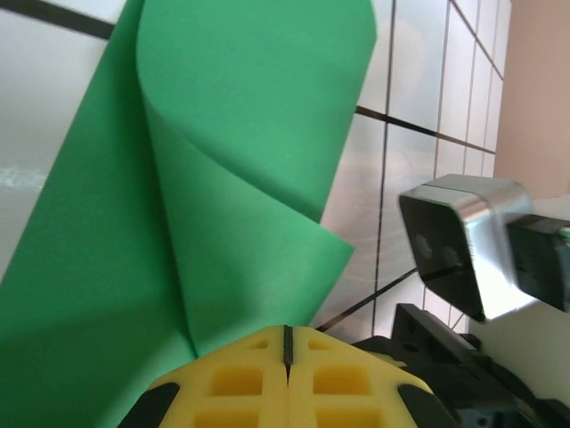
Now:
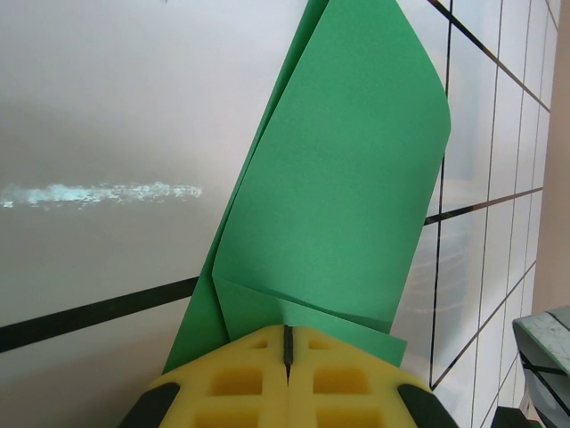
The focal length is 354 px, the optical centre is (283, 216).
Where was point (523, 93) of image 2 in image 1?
[475, 44]
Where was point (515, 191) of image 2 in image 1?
[466, 140]
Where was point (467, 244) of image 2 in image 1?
[415, 165]
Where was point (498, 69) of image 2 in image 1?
[449, 5]
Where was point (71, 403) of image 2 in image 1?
out of view
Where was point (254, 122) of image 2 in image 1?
out of view
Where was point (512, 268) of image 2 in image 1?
hidden
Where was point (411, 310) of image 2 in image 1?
[355, 200]
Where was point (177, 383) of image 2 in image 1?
on the gripper
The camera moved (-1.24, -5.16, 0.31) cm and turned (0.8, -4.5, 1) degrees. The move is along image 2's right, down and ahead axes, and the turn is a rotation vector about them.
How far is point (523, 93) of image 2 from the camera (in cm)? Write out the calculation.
Same point in image 1: (475, 44)
Lens distortion: small
With the camera's turn undone = (475, 44) rotated by (-0.8, 4.5, -1) degrees = (508, 38)
Disparity in y = 38 - 93 = -55 px
Pixels from centre = 38 - 216 = -178 px
Depth = (focal length * move down - pixels from centre * move ahead) / disparity = (354 * (-5.16) - (-178) * 0.31) / (-55) = (-1826.64 - (-55.18)) / (-55) = -1771.46 / (-55) = 32.2 cm
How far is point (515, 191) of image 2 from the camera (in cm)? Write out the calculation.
Same point in image 1: (466, 140)
Lens distortion: small
With the camera's turn undone = (466, 140) rotated by (-0.8, 4.5, -1) degrees = (501, 138)
Disparity in y = 138 - 191 = -53 px
Pixels from centre = 138 - 216 = -78 px
Depth = (focal length * move down - pixels from centre * move ahead) / disparity = (354 * (-5.16) - (-78) * 0.31) / (-53) = (-1826.64 - (-24.18)) / (-53) = -1802.46 / (-53) = 34.0 cm
